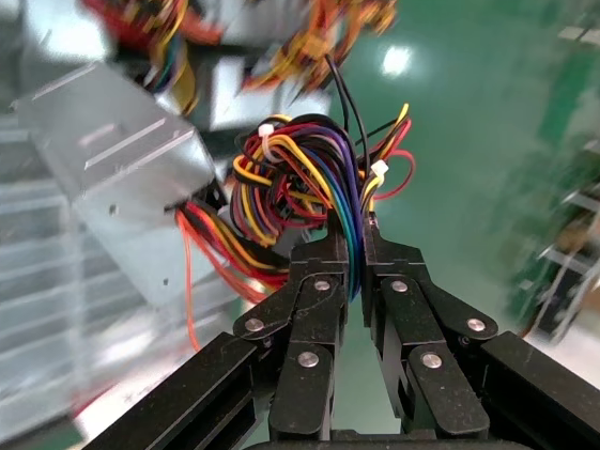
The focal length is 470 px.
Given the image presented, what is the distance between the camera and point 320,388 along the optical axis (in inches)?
3.31

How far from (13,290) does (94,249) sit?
0.320ft

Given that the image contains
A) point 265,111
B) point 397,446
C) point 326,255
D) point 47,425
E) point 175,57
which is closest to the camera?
point 397,446

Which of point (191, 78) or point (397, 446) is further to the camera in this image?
point (191, 78)

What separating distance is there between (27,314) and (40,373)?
104 mm

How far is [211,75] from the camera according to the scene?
1.512 feet

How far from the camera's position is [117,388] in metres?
0.747

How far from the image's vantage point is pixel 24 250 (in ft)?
1.771

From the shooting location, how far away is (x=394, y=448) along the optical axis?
0.066 m

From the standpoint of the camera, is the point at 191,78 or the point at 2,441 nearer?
the point at 191,78

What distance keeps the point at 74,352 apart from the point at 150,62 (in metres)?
0.434

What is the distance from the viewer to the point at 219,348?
9.6 cm

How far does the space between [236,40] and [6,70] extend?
0.218m

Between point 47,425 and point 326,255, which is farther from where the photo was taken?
point 47,425

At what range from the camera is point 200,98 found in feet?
1.528

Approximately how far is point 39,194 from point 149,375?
39.3cm

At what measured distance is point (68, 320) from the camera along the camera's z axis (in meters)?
0.625

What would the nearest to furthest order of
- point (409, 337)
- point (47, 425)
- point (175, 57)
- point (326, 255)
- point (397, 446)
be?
1. point (397, 446)
2. point (409, 337)
3. point (326, 255)
4. point (175, 57)
5. point (47, 425)

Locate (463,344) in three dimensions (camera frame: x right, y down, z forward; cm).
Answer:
(3.5, 2.5, 9.8)

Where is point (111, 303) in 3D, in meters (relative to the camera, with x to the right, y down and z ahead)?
(-0.261, 0.109, 0.660)

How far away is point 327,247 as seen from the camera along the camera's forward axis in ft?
0.456

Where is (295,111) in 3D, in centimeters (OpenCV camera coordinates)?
(-0.5, -13.7, 56.2)

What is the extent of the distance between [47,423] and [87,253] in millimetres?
276
